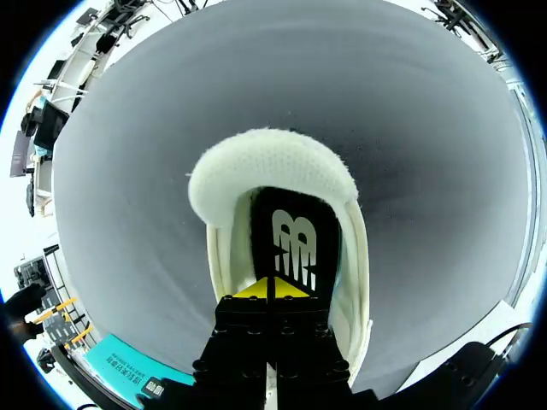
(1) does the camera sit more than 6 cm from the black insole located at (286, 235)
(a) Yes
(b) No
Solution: a
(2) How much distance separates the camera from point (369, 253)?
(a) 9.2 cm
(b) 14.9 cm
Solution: b
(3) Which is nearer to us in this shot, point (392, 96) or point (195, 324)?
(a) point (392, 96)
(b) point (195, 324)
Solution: a
